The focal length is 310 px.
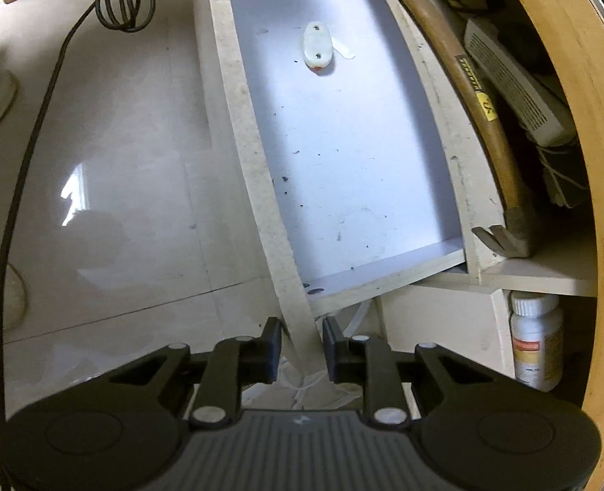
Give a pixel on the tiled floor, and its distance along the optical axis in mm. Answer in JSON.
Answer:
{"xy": [114, 158], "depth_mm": 308}

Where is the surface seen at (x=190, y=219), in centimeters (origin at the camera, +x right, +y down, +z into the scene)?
(-12.7, -2.9, 33.9)

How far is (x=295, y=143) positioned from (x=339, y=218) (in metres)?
0.08

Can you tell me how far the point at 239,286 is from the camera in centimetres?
35.7

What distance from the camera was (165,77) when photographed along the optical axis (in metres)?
0.33

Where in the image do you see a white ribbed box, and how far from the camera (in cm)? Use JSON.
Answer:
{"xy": [517, 95], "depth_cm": 20.8}

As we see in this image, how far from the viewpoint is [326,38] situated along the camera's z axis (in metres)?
0.27

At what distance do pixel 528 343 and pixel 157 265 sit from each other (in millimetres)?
392

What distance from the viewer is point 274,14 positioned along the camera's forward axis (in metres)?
0.27

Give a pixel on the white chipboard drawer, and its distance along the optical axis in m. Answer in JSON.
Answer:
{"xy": [343, 158], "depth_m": 0.288}

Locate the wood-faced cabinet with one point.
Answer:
[571,95]

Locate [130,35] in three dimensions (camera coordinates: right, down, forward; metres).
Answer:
(-0.234, -0.290, 0.308)

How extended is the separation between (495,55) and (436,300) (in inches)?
9.54

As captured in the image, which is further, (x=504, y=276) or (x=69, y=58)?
(x=69, y=58)

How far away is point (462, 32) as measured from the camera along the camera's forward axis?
24.4cm

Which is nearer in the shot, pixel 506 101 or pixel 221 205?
pixel 506 101

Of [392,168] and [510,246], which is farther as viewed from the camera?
[392,168]

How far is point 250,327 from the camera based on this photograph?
359 millimetres

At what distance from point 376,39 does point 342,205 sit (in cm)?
21.3

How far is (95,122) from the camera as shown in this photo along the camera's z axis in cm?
29.9

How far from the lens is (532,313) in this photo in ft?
0.72
